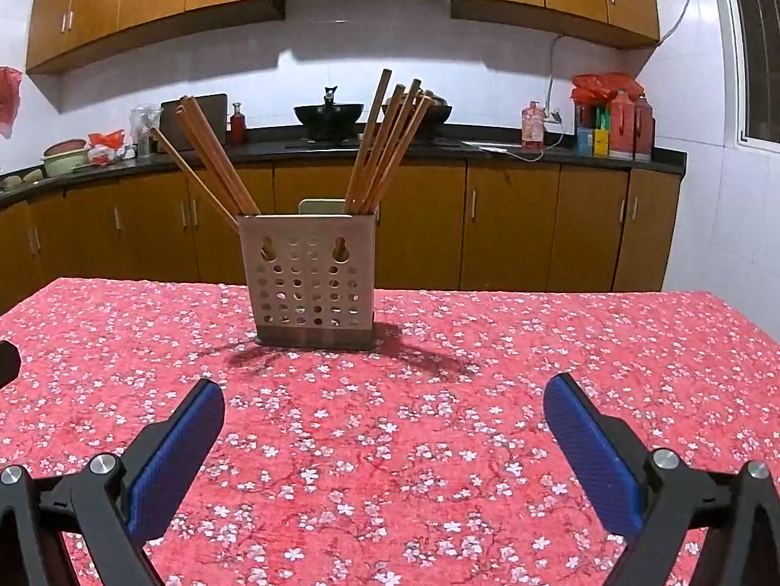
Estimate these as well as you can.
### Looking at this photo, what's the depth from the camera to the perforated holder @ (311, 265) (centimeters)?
Seen from the camera, the perforated holder @ (311, 265) lies at a depth of 36.8 cm.

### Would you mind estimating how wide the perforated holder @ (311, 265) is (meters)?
From the image, the width of the perforated holder @ (311, 265) is estimated at 0.130 m.

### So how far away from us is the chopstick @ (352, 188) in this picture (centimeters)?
The distance between the lens and the chopstick @ (352, 188) is 33.6 cm.

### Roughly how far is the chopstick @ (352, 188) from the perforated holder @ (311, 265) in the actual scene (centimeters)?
The chopstick @ (352, 188) and the perforated holder @ (311, 265) sit about 8.6 cm from each other.

